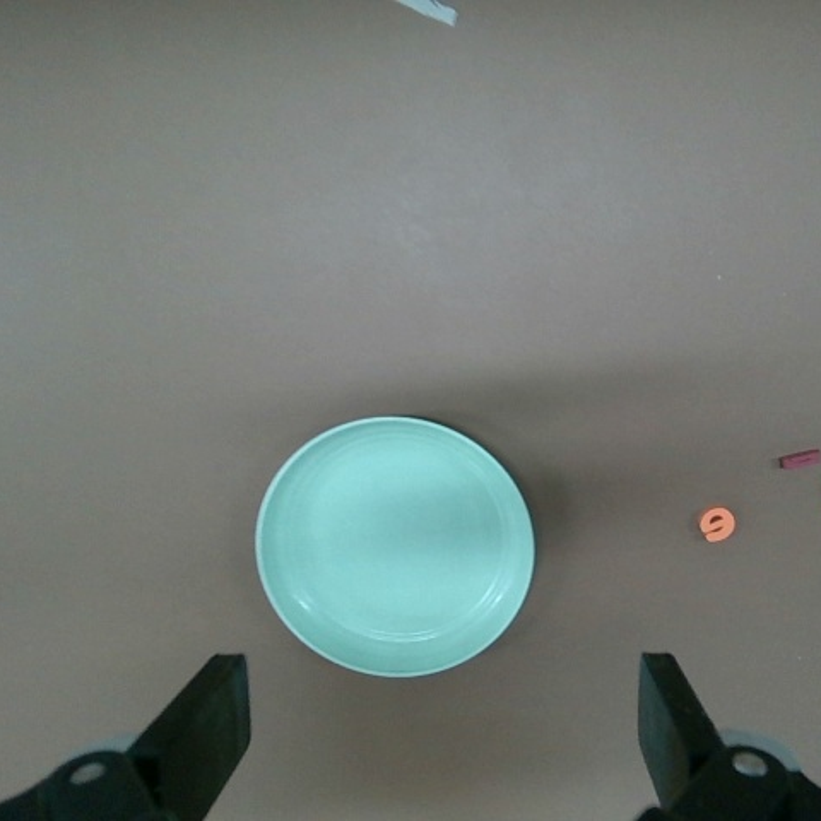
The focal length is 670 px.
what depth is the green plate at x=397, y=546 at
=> roughly 492 millimetres
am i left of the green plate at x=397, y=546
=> no
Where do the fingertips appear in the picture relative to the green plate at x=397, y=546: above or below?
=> below
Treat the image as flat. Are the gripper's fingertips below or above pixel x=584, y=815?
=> above
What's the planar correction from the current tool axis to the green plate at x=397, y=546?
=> 57 millimetres to the left, then 62 millimetres down
